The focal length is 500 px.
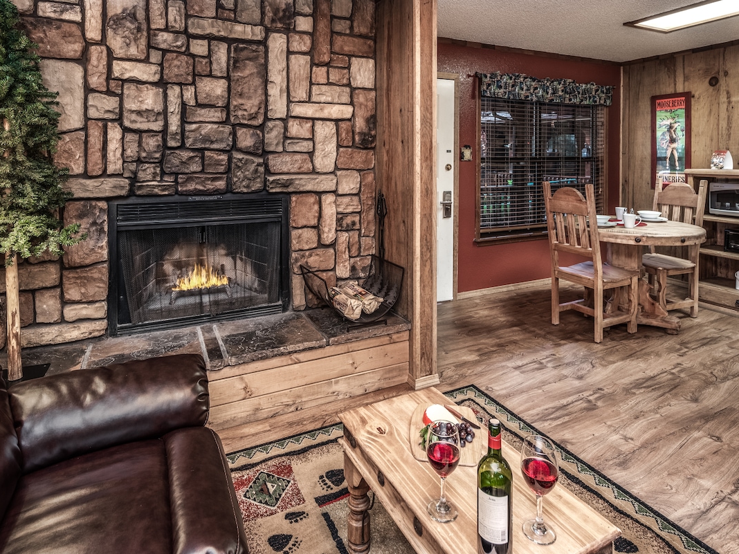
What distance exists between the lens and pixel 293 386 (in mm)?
2719

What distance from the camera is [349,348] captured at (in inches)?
112

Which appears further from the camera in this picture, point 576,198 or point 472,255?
point 472,255

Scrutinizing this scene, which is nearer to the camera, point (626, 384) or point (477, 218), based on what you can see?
point (626, 384)

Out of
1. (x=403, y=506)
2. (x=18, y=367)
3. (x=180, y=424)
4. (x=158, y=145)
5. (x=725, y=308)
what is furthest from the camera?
(x=725, y=308)

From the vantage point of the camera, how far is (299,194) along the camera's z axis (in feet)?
10.6

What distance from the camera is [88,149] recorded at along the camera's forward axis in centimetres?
268

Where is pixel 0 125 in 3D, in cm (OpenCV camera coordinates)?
(-162, -67, 217)

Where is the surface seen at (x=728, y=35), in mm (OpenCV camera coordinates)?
(3215, -2165, 4482)

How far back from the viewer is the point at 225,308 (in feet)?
10.4

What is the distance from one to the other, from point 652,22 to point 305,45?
2.85m

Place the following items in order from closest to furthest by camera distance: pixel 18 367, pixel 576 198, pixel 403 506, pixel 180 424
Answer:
1. pixel 403 506
2. pixel 180 424
3. pixel 18 367
4. pixel 576 198

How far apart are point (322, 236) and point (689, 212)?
344 centimetres

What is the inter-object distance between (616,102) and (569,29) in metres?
1.82

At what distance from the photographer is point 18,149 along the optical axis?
2.17 m

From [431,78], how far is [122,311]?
2.22 meters

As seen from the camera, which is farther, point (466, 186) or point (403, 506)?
point (466, 186)

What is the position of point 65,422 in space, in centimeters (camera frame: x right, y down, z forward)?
(-93, 45, 151)

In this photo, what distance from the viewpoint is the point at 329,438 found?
2.44m

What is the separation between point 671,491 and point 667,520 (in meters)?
0.21

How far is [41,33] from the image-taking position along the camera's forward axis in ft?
8.28

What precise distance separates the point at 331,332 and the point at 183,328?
36.9 inches

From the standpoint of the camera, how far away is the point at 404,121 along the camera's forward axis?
9.54ft
